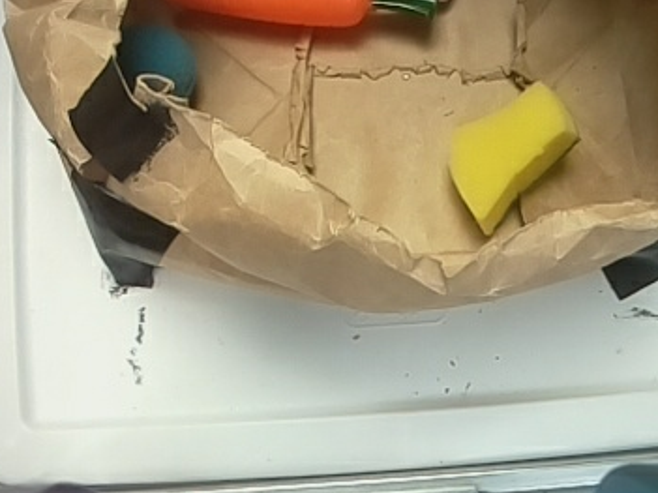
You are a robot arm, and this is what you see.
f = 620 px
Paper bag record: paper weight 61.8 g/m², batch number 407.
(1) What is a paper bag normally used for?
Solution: Carrying or holding items
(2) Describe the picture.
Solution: An open brown paper bag with black tape on it sits on a white surface, holding a yellow sponge-like block, an orange carrot-like object and a round blue object.
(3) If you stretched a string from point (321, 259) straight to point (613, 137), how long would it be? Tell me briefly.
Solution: 7.6 inches
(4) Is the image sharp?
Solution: It is slightly soft and low in resolution, but the main objects are clear.
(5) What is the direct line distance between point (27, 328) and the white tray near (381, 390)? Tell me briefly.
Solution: Approximately 6.7 inches.
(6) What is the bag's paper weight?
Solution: The bag's paper weight is 61.8 g/m².
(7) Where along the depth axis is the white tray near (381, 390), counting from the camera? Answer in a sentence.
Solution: The depth is 10.9 inches.
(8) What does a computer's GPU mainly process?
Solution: Graphics and parallel computations
